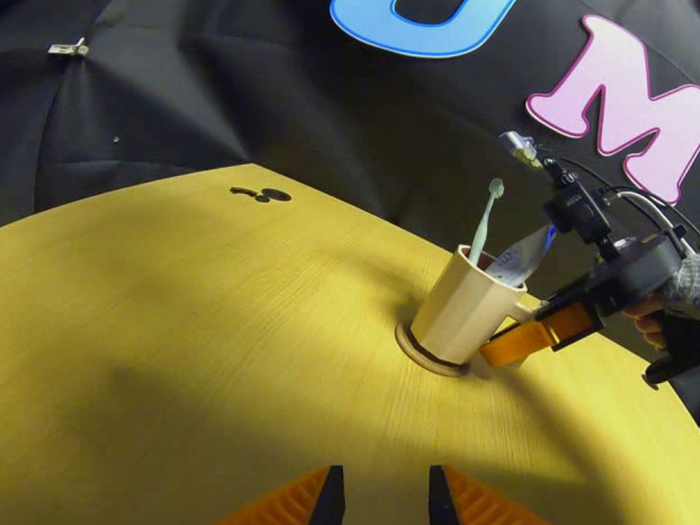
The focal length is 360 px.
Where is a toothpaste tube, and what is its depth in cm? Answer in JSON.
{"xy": [513, 265], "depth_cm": 30.8}
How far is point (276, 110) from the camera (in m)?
0.542
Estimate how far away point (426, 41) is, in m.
0.416
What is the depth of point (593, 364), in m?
0.563
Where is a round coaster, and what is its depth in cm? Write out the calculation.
Position in the image: (413, 349)
Edge pixels: (396, 335), (462, 374)
Apparent size = sqrt((462 - 396)**2 + (374 - 335)**2) = 77 px
Real size ~ 8.0 cm
Distance = focal length * real size / apparent size = 360 * 8.0 / 77 = 37.4 cm
